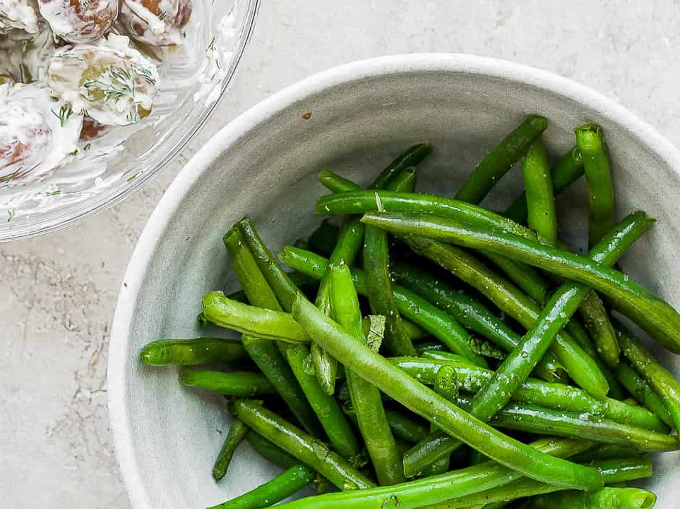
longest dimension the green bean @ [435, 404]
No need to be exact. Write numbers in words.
Ten centimetres
